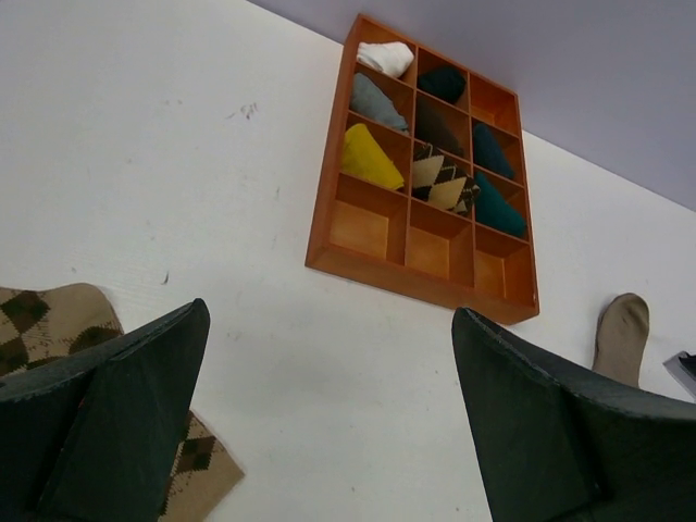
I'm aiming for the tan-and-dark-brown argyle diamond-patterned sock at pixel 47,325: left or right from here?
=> left
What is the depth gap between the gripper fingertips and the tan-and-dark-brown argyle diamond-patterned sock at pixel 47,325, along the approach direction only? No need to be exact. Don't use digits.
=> eight centimetres
